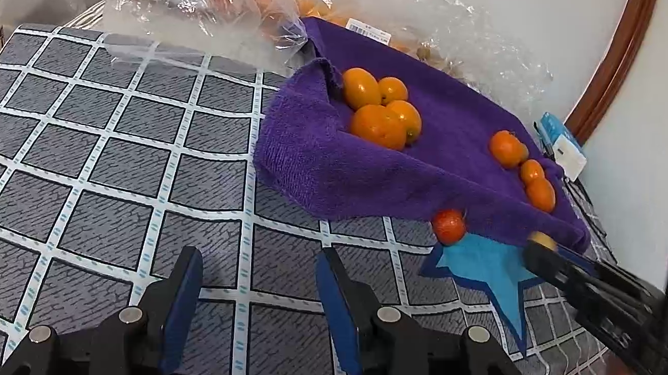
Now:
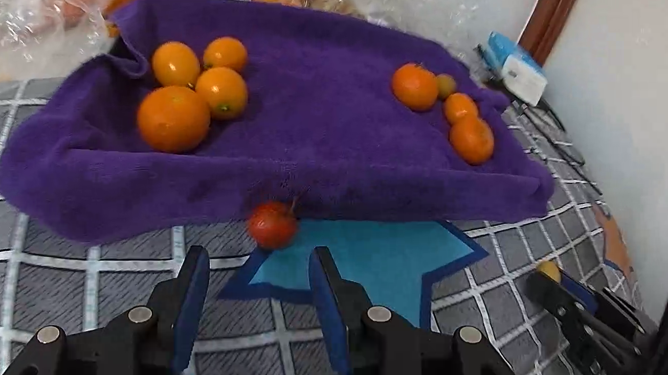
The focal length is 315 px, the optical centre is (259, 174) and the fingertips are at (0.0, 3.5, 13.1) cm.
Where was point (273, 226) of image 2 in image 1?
[458, 226]
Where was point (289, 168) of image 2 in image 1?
[472, 185]
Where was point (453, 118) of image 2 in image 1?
[528, 178]
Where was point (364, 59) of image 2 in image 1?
[466, 119]
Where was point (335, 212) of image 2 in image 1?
[478, 227]
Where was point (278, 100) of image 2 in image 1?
[425, 138]
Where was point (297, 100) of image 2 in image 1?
[435, 141]
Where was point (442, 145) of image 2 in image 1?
[522, 197]
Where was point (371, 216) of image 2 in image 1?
[491, 235]
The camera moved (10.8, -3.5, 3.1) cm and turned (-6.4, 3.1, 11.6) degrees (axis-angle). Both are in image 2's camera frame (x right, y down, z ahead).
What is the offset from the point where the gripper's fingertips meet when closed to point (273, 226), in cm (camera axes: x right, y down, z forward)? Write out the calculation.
Same point in image 1: (458, 226)
Lens distortion: too large to triangulate
Estimated depth ≈ 14.0 cm
Right of the camera = (x - centre x) × depth / focal length = (273 - 259) × 14.0 / 315 = 0.6 cm
Down from the camera = (y - centre y) × depth / focal length = (226 - 174) × 14.0 / 315 = 2.3 cm
Offset = (right, down, depth) - fingertips = (0.6, 2.3, 14.0) - (0.0, 3.5, 13.1) = (0.6, -1.2, 0.9) cm
If I closed now, would that point be between the fingertips? maybe
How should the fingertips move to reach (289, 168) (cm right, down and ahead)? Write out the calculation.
Same point in image 1: (472, 185)
Lens distortion: too large to triangulate
Estimated depth ≈ 13.8 cm
Right of the camera = (x - centre x) × depth / focal length = (289 - 259) × 13.8 / 315 = 1.3 cm
Down from the camera = (y - centre y) × depth / focal length = (168 - 174) × 13.8 / 315 = -0.3 cm
Offset = (right, down, depth) - fingertips = (1.3, -0.3, 13.8) - (0.0, 3.5, 13.1) = (1.3, -3.8, 0.7) cm
If I closed now, would that point be between the fingertips? no
